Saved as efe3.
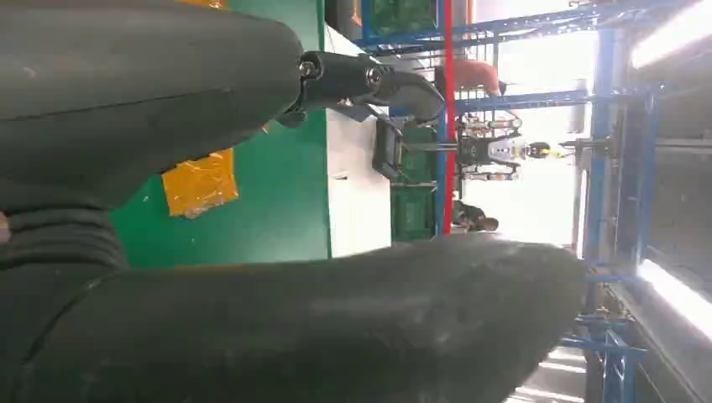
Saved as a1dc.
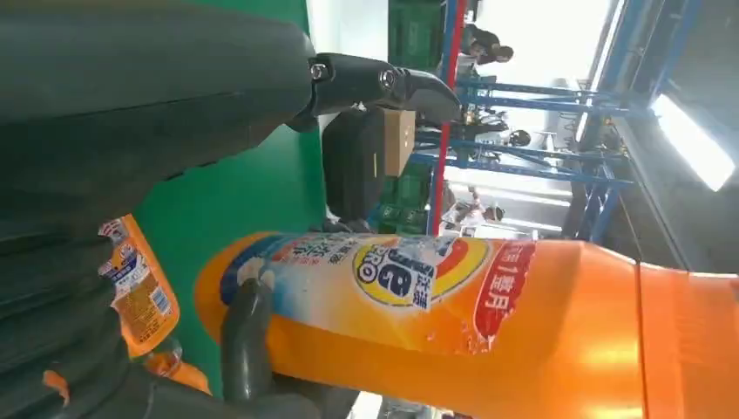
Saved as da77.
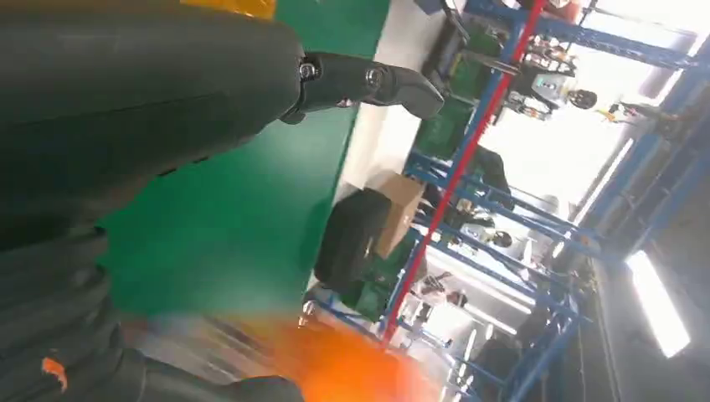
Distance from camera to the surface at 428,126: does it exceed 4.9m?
Nope.
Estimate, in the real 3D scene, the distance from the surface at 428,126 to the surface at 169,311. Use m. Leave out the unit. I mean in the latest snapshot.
1.98
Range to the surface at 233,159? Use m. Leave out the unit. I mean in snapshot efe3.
0.54
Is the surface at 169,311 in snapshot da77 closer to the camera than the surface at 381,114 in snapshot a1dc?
Yep.
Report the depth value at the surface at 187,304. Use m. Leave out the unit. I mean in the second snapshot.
0.51
